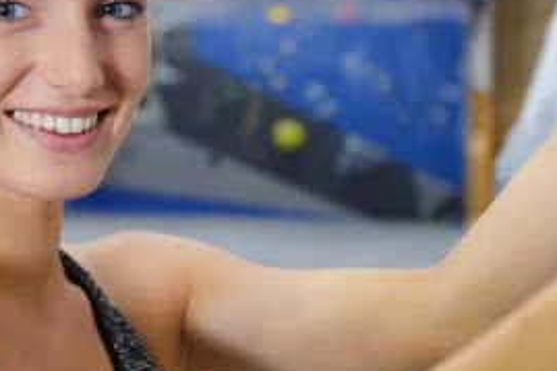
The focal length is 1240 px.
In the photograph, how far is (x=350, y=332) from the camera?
1072mm

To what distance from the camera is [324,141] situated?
7.40 meters

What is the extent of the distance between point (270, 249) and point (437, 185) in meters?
1.83

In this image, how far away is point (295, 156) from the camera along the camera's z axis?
7.43 m

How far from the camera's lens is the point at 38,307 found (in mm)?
1058

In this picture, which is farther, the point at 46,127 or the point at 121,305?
the point at 121,305

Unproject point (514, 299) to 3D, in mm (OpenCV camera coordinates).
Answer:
(179, 86, 943)

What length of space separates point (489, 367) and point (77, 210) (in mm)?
7099

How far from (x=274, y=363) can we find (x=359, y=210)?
6.36m

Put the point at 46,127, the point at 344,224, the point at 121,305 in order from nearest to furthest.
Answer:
the point at 46,127 < the point at 121,305 < the point at 344,224

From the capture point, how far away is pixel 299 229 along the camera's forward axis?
272 inches

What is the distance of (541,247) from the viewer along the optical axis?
910 millimetres

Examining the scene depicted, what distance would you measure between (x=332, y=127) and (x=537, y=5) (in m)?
1.68

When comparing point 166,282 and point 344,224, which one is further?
point 344,224

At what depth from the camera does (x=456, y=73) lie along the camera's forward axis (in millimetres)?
7231

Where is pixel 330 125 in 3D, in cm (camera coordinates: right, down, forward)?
(31, -36, 739)

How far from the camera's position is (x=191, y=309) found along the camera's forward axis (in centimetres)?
120

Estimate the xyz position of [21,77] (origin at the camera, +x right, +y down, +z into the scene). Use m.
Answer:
(-0.19, -0.08, 0.93)

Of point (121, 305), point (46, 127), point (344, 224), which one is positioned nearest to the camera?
point (46, 127)

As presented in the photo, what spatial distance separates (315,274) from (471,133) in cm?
629

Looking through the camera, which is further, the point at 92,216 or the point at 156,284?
the point at 92,216

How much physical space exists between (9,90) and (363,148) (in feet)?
21.3

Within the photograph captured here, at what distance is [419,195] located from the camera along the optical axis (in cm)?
738
